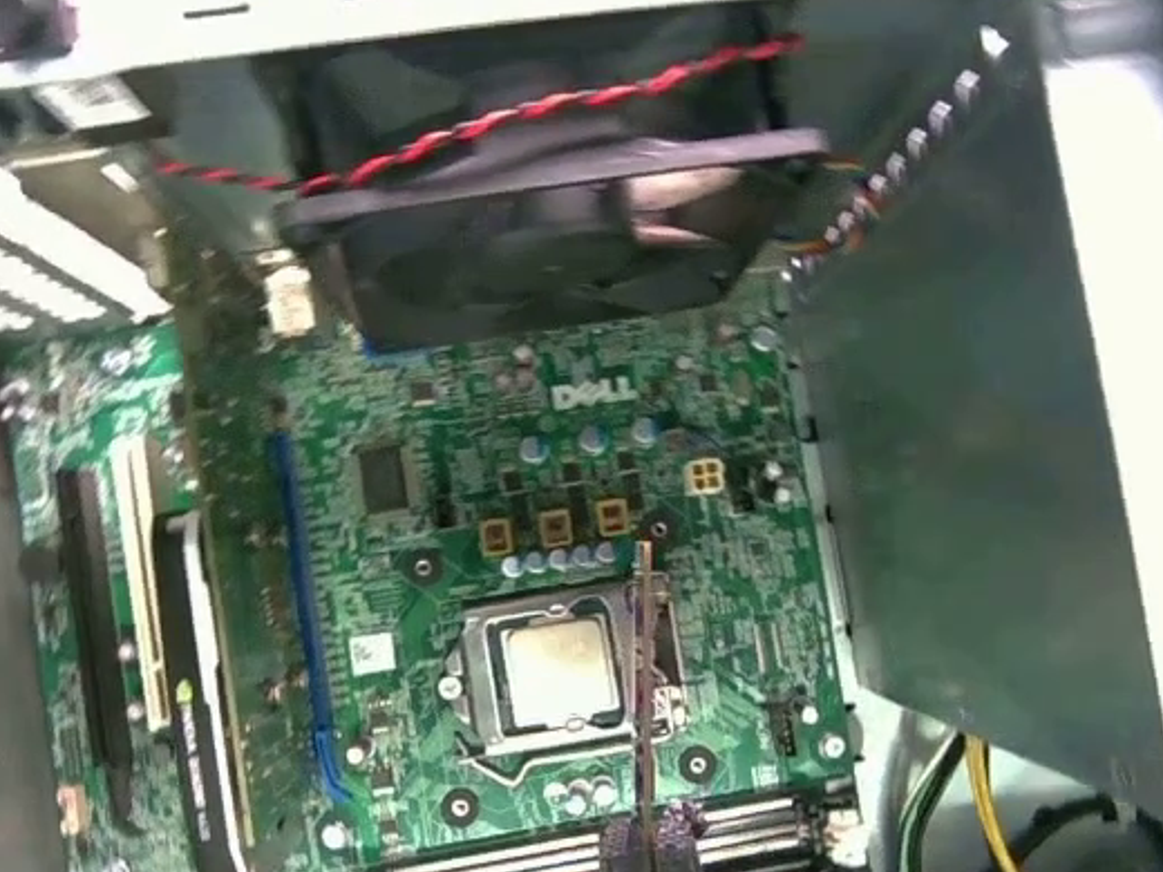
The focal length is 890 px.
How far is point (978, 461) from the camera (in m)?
0.191
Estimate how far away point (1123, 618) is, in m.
0.150
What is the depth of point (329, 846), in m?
0.269
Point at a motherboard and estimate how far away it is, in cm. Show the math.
Location: (338, 611)
Edge pixels: (42, 657), (826, 586)
Span in the image = √((826 - 42)² + (657 - 586)²) = 787 px
Real span ≈ 24.5 cm
Depth = focal length × real span / span in the image = 890 × 24.5 / 787 = 27.7 cm
